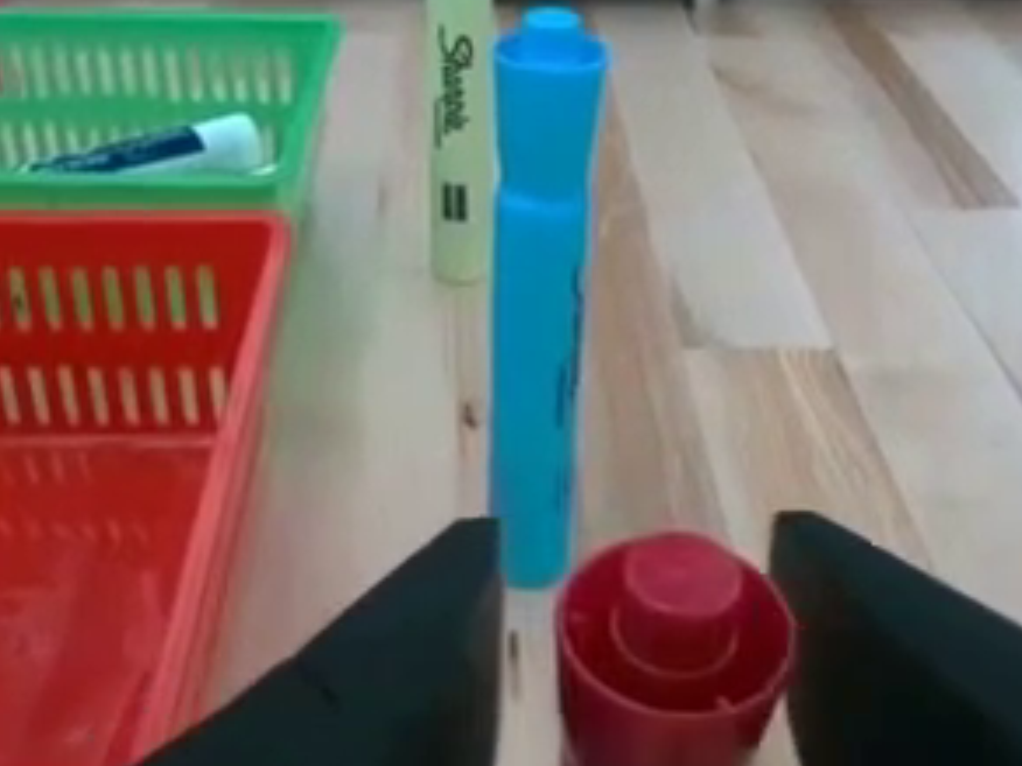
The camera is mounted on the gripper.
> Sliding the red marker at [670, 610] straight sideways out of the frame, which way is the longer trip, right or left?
Left.
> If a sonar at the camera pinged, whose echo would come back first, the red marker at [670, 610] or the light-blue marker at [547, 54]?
The red marker.
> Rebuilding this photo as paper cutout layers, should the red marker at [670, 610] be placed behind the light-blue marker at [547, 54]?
No.
